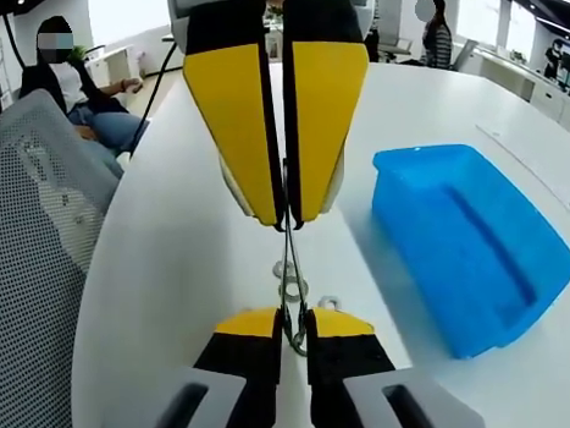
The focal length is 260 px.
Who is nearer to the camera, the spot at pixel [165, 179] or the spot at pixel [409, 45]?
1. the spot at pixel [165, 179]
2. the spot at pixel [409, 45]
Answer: 1
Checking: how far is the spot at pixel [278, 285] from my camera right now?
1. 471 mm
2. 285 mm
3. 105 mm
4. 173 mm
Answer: 4
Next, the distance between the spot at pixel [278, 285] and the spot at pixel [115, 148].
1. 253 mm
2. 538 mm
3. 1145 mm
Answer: 3
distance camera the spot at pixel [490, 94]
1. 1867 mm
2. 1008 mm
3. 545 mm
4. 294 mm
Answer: 3
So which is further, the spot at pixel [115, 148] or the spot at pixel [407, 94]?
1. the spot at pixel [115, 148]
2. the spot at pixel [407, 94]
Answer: 1
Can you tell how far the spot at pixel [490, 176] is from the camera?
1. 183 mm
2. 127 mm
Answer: 1
